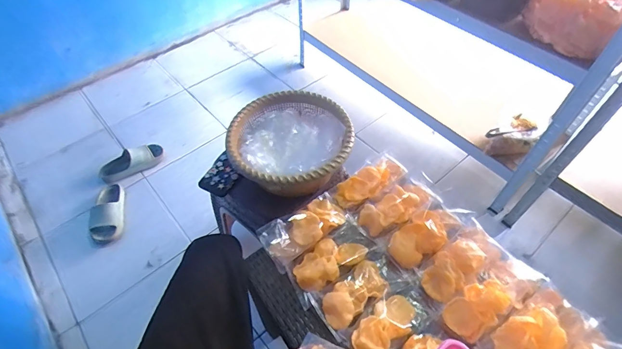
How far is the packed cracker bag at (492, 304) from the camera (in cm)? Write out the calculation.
Opposite edges: (454, 333), (523, 280)
True size ≈ 15.9 cm
Size in pixels = sqrt((523 - 454)^2 + (333 - 280)^2) = 87 px
Focal length ≈ 350 px
Distance = focal length * true size / size in pixels = 350 * 15.9 / 87 = 64.0 cm
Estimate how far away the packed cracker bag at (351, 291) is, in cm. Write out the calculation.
Opposite edges: (325, 319), (380, 272)
True size ≈ 13.7 cm
Size in pixels = sqrt((380 - 325)^2 + (319 - 272)^2) = 72 px
Distance = focal length * true size / size in pixels = 350 * 13.7 / 72 = 66.6 cm
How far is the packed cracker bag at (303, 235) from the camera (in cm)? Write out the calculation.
Opposite edges: (266, 250), (331, 197)
True size ≈ 17.4 cm
Size in pixels = sqrt((331 - 266)^2 + (250 - 197)^2) = 84 px
Distance = focal length * true size / size in pixels = 350 * 17.4 / 84 = 72.5 cm
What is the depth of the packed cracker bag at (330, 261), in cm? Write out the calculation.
Opposite edges: (301, 289), (363, 244)
True size ≈ 15.4 cm
Size in pixels = sqrt((363 - 301)^2 + (289 - 244)^2) = 77 px
Distance = focal length * true size / size in pixels = 350 * 15.4 / 77 = 70.0 cm
